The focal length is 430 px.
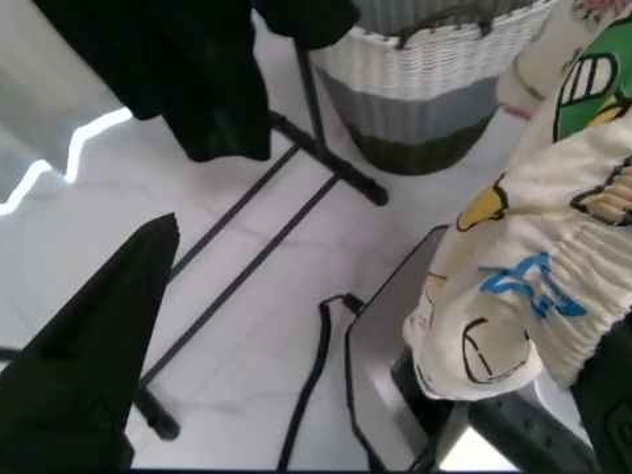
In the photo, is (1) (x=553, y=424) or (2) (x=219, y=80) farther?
(2) (x=219, y=80)

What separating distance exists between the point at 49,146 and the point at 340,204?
765 millimetres

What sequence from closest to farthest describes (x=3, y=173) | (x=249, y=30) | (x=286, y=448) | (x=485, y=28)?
(x=249, y=30) → (x=485, y=28) → (x=286, y=448) → (x=3, y=173)

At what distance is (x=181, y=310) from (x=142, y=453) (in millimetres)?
310

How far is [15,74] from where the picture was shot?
95.4 centimetres

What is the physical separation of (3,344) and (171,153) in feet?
2.057

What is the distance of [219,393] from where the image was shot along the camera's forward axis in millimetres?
925

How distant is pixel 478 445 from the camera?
1.333ft

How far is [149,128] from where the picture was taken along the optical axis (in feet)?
3.946

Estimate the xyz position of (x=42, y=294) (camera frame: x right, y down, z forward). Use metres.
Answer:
(-0.684, 0.143, 1.051)

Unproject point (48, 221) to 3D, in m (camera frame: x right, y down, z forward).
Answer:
(-0.714, -0.040, 1.119)

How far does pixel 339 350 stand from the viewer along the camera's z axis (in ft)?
3.076

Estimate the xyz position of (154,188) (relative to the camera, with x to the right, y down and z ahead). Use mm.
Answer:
(-432, -129, 1137)

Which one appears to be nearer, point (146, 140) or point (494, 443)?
point (494, 443)

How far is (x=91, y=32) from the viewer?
0.554m

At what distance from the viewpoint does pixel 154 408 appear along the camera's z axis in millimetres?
899

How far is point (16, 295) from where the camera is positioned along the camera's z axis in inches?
41.54

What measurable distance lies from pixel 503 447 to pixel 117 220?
1019 millimetres

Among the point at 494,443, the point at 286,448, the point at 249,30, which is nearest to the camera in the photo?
the point at 494,443

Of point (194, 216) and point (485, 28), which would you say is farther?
point (194, 216)

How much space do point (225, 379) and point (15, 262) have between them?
2.128ft

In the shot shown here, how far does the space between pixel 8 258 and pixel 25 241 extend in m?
0.059

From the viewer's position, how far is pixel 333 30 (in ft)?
1.305
